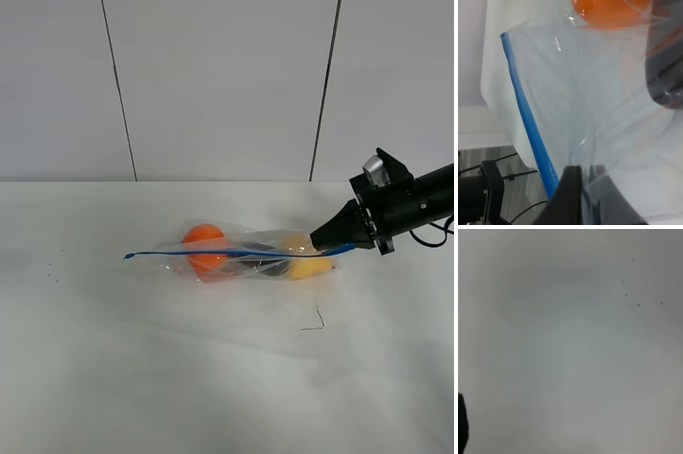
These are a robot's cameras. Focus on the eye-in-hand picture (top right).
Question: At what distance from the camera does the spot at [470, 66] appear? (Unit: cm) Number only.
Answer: 94.3

